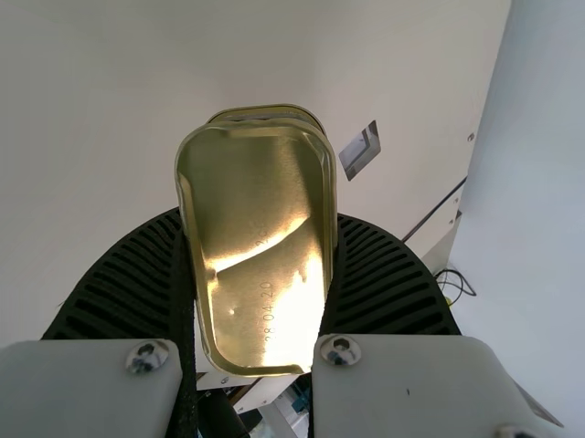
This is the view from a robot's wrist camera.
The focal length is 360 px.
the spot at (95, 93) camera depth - 172 mm.
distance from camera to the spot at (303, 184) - 107 mm.
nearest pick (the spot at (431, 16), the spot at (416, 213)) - The spot at (431, 16).
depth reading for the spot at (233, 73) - 215 mm.
